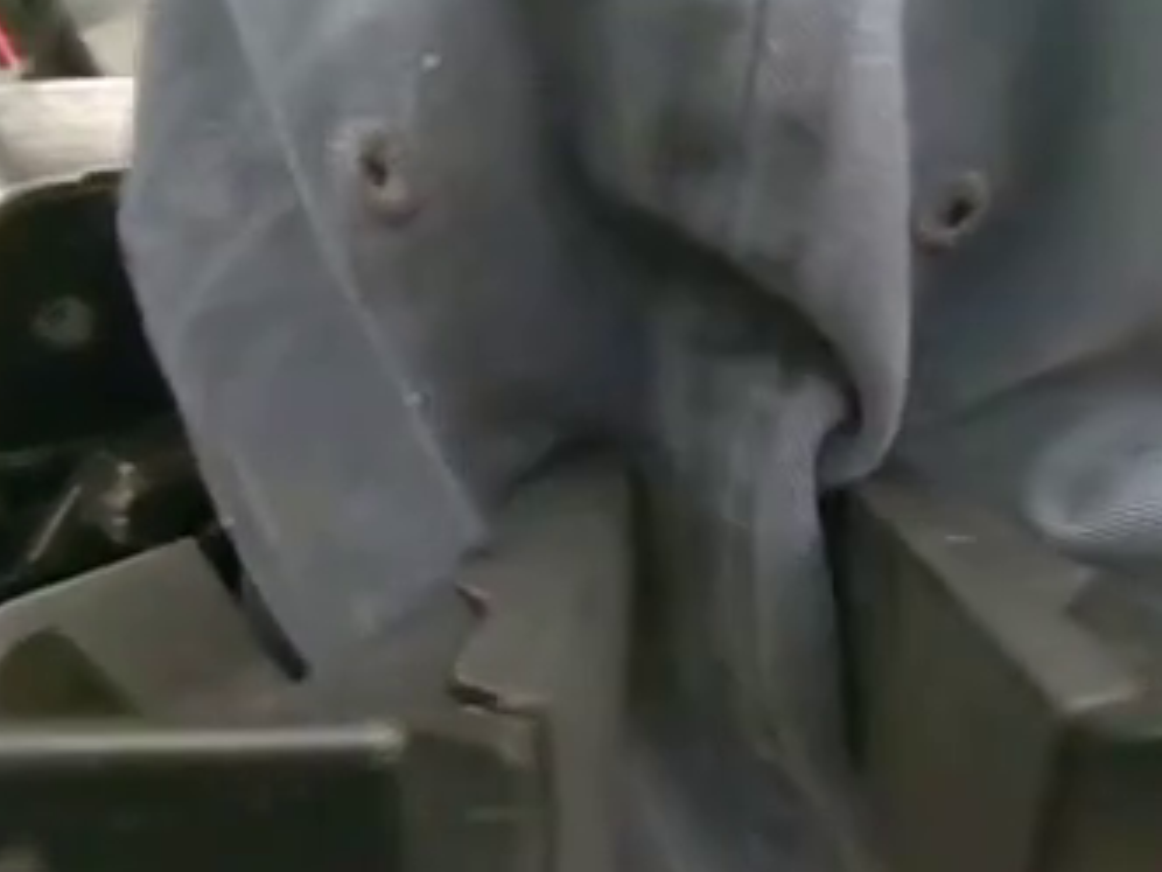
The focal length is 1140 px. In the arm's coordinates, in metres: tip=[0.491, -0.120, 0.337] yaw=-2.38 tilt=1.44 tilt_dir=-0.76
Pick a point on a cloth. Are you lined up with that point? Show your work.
Cloth: at (768, 124)
Where the gripper would land if it went straight down: (740, 472)
Error right in the picture: about 0.013 m
Error up in the picture: about -0.010 m (measured parallel to the ground, though from here the point appears above the landing spot)
Picture right, in the arm's axes = (cos(yaw), sin(yaw)) = (cos(-2.38), sin(-2.38)) = (-0.724, -0.690)
Picture up, in the arm's axes = (-sin(yaw), cos(yaw)) = (0.690, -0.724)
Move = error right * picture right + error up * picture up = 0.013 * (-0.724, -0.690) + (-0.010) * (0.690, -0.724) = (-0.016, -0.002) m
Target = tip + move = (0.491, -0.120) + (-0.016, -0.002) = (0.475, -0.122) m
Length of the move = sqrt((-0.016)^2 + (-0.002)^2) = 0.016 m
Lined up (within 0.02 m)? 0.016 < 0.02, so yes
